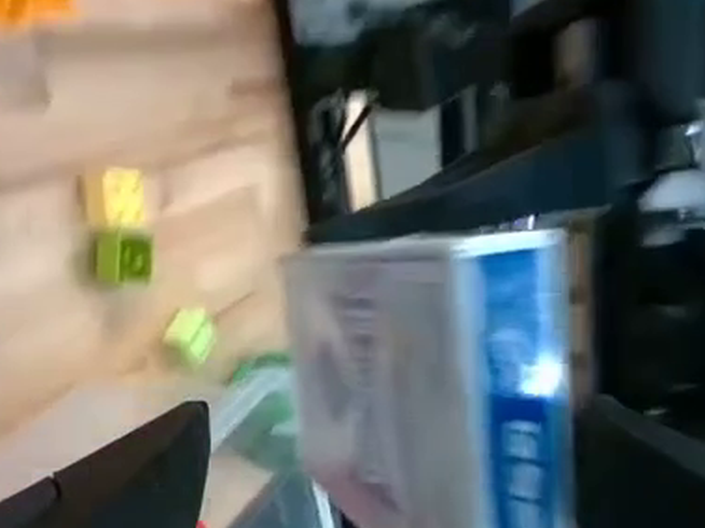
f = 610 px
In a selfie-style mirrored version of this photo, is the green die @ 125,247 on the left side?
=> no
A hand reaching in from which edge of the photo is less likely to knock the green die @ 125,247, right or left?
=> right
